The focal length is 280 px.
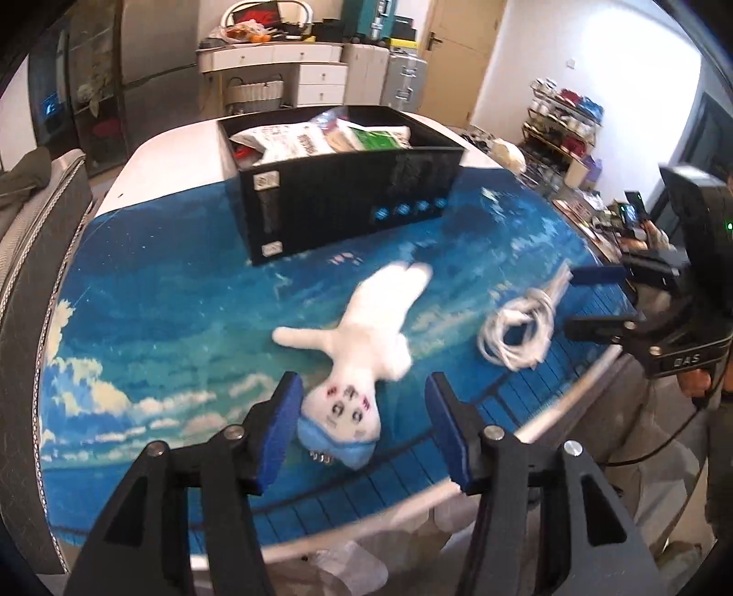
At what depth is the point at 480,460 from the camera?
6.5 cm

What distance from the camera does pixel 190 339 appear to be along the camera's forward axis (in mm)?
134

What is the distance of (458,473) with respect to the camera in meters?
0.067

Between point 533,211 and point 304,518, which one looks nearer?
point 304,518

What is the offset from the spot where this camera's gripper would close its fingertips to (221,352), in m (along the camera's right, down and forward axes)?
(-0.075, -0.010, 0.003)

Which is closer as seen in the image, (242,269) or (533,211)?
(242,269)

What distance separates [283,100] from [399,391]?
82.16 inches

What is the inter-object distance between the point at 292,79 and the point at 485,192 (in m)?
1.850

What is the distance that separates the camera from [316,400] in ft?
0.356

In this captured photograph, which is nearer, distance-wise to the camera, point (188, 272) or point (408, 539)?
point (408, 539)

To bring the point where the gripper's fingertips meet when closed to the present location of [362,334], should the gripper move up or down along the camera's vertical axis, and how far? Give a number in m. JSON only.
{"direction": "up", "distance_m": 0.021}

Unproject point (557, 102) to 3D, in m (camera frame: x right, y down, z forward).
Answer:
(1.601, -1.677, 1.453)

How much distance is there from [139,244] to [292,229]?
0.442ft

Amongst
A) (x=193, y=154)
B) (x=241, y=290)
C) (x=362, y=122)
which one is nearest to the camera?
(x=241, y=290)

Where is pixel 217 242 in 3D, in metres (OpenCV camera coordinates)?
(-0.106, -0.045, 0.180)

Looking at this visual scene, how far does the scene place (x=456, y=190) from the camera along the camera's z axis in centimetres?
28.0

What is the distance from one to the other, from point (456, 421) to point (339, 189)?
14.0cm

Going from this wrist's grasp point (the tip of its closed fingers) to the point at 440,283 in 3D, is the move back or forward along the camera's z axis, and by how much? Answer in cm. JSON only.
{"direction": "forward", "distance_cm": 5.8}

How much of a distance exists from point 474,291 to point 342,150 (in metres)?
0.139

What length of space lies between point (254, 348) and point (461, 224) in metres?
0.202

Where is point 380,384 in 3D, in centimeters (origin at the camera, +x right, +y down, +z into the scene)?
(0.8, 4.0, 13.9)

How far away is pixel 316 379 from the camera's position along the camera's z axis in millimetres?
135

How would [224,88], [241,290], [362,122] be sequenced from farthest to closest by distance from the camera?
1. [224,88]
2. [362,122]
3. [241,290]

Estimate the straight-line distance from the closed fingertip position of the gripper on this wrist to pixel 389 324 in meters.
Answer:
0.028

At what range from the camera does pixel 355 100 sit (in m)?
1.603

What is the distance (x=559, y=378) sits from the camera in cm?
15.5

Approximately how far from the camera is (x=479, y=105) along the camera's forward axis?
7.833 feet
